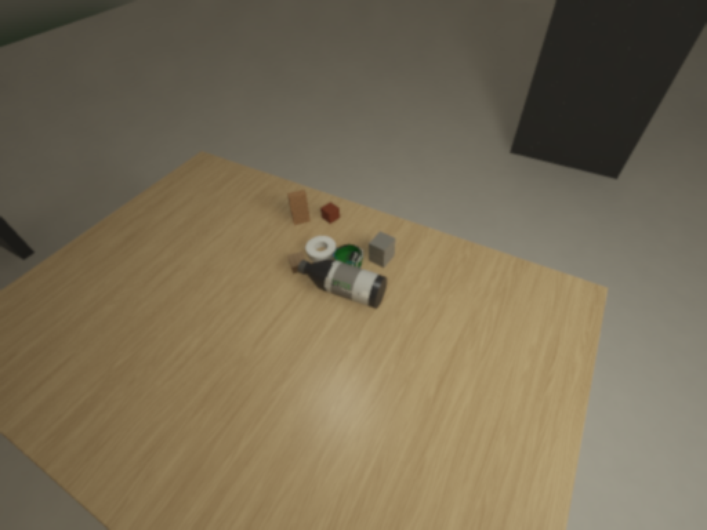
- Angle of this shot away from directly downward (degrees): 42
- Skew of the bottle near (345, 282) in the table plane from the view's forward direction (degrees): 64
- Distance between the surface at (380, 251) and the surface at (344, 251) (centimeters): 9.7
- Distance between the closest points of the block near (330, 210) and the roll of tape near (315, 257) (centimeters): 6.1
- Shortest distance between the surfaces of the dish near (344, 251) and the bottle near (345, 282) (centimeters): 0.9
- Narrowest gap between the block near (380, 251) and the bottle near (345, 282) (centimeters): 5.5
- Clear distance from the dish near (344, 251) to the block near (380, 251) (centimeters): 1.2
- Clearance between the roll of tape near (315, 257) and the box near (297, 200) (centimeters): 7.7
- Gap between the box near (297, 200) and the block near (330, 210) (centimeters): 2.9
